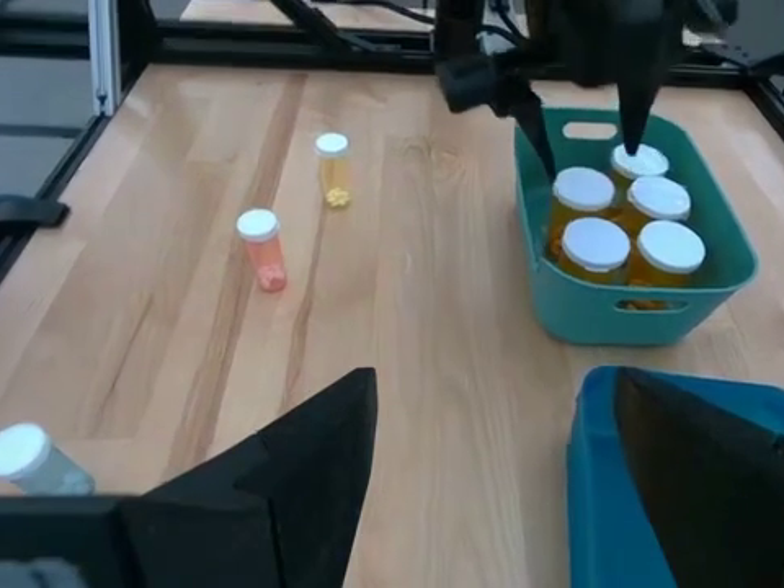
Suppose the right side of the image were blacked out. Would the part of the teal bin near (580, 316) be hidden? yes
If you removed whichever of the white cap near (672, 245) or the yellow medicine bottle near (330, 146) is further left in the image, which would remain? the white cap
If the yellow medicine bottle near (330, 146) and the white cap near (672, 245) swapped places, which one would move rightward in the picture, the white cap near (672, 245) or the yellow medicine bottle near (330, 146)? the yellow medicine bottle
